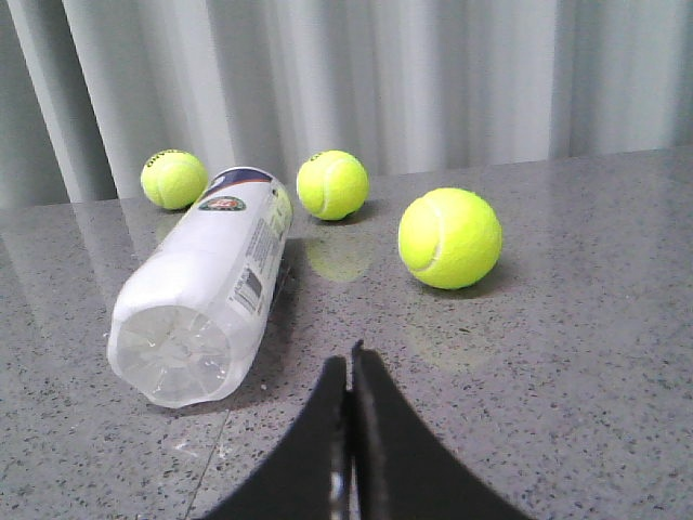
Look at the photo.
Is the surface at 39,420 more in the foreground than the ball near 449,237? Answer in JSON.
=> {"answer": true}
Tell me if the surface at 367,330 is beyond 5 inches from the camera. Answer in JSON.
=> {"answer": true}
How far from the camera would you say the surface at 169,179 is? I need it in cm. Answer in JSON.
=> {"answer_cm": 57.3}
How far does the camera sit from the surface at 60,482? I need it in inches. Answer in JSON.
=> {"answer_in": 9.2}
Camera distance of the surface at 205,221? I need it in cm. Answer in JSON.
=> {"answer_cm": 31.7}
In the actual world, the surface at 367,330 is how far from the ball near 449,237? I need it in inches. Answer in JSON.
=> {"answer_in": 3.0}
